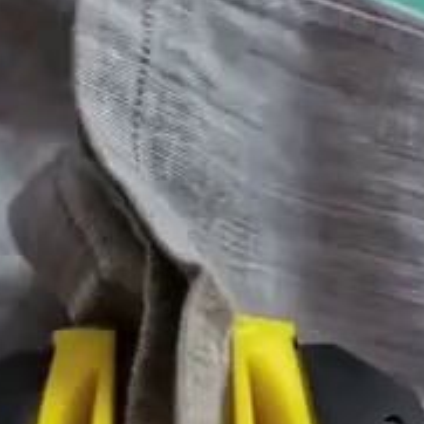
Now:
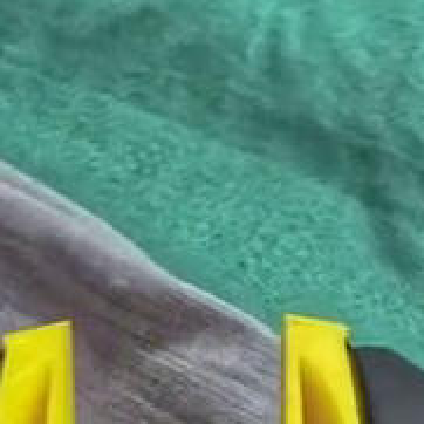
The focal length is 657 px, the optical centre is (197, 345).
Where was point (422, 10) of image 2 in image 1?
out of view
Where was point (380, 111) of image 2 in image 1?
out of view
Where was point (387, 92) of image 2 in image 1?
out of view
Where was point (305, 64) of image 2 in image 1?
out of view
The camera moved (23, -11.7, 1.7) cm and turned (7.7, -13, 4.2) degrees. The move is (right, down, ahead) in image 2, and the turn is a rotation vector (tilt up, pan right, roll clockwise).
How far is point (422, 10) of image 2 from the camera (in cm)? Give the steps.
Same point in image 1: out of view, so can't triangulate
Estimated depth ≈ 35.4 cm
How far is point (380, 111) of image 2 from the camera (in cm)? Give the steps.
Same point in image 1: out of view, so can't triangulate
Estimated depth ≈ 33.3 cm
